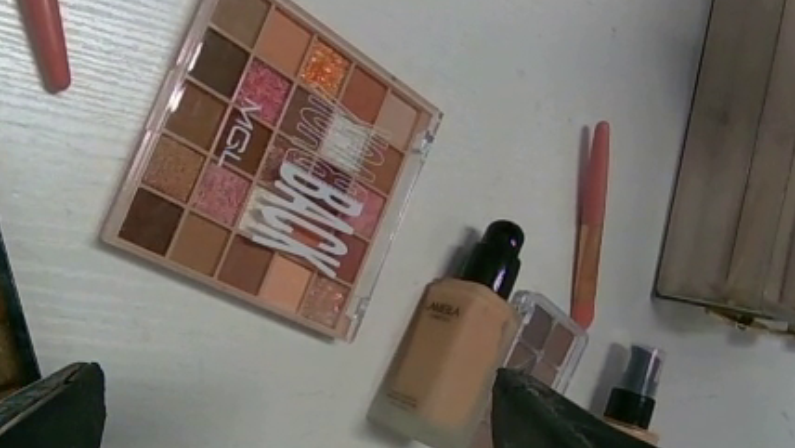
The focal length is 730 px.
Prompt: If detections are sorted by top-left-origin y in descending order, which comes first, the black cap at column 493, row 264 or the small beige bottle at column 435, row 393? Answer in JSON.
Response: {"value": "the small beige bottle"}

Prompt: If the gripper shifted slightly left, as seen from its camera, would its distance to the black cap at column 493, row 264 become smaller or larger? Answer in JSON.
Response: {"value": "larger"}

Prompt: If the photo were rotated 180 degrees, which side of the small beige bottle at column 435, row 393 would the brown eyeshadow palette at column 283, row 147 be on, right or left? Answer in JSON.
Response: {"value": "right"}

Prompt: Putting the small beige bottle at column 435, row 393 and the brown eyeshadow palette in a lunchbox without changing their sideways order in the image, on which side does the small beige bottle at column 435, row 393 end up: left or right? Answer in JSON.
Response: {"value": "right"}

